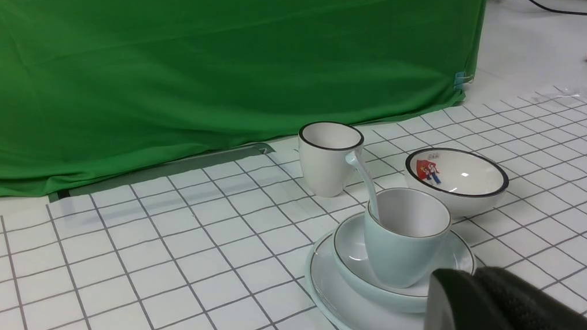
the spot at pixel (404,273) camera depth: 478 millimeters
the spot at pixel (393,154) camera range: 768 millimeters
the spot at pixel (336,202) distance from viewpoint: 642 millimeters
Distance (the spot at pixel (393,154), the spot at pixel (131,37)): 394 millimeters
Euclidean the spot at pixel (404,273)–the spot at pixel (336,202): 179 millimeters
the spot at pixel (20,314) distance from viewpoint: 449 millimeters
